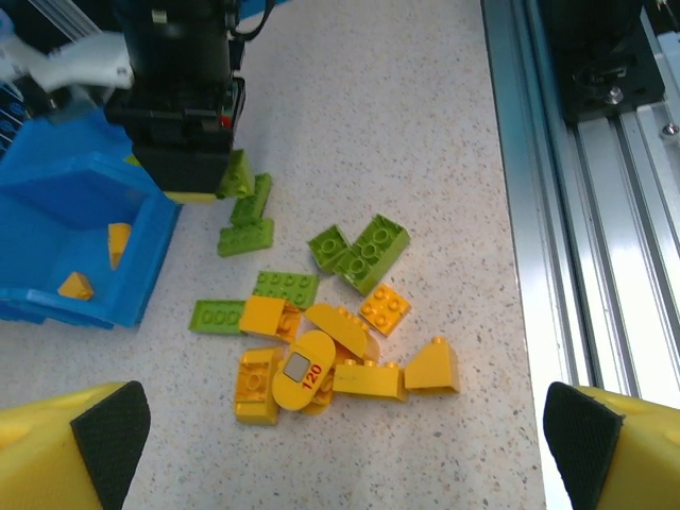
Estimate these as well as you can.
Input: narrower than 8cm, the orange lego at (386, 307)?
Output: yes
Input: Calculate the distance from the orange lego at (386, 307) to the lime-green lego at (256, 236).
Output: approx. 16.3cm
Input: quick check: the long green brick at (216, 318) or the orange lego at (386, 307) closer to cam?
Output: the orange lego
Input: What's the camera's distance to the lime-green lego at (256, 236)?
Output: approx. 42.1cm
